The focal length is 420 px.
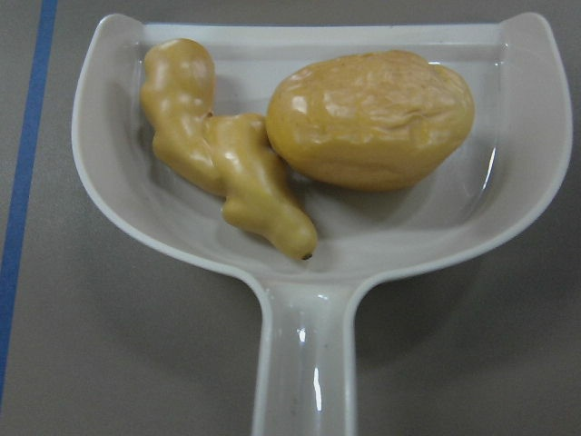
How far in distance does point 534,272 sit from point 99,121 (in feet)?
0.741

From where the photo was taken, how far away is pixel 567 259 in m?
0.207

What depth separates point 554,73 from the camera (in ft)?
0.642

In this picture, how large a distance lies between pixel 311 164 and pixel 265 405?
0.338 feet

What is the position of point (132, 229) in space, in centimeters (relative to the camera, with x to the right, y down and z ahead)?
(-5.9, 0.3, 15.7)

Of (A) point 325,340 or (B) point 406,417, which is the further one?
(B) point 406,417

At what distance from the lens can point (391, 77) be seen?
0.589 ft

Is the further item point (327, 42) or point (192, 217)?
point (327, 42)

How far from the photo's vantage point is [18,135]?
0.244 m

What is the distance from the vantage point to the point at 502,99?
0.231m

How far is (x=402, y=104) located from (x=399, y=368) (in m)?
0.119

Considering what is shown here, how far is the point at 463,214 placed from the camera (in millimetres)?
215

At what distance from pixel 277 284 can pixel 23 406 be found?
0.142m

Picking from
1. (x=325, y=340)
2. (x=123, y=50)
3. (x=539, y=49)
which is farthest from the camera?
(x=123, y=50)

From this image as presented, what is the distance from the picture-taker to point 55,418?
0.197 m

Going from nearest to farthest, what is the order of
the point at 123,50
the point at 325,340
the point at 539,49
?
the point at 325,340 → the point at 539,49 → the point at 123,50

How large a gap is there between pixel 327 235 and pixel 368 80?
7.8cm

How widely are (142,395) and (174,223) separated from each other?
0.084m

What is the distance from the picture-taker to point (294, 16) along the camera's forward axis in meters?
0.258

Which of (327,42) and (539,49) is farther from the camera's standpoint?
(327,42)

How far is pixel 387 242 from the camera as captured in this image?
213 millimetres

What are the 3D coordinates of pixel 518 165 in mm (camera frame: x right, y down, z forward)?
(110, -26, 203)

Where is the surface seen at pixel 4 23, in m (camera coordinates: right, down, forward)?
(-0.185, -0.127, 0.269)
